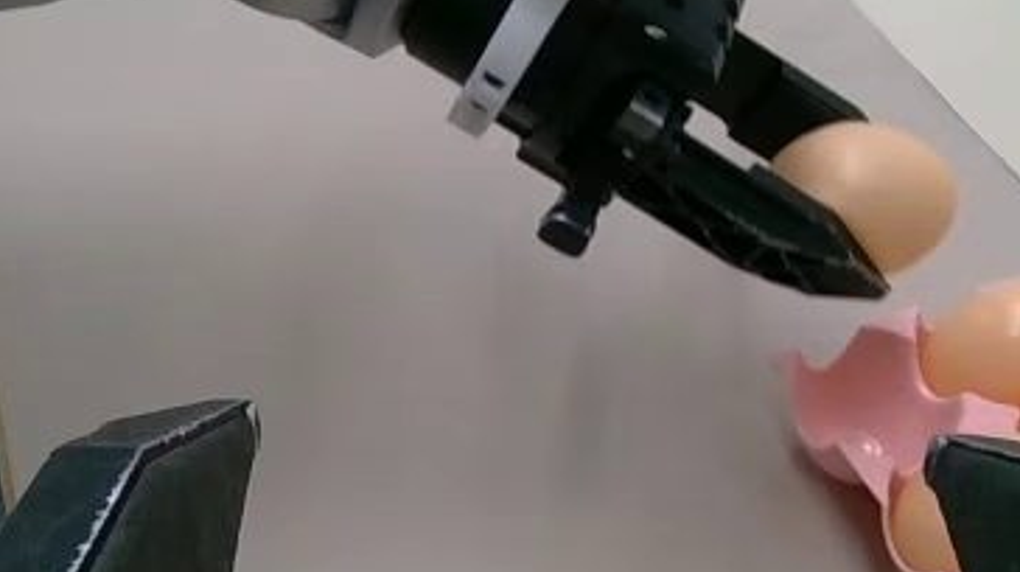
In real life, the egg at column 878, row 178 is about 4.7 centimetres long.
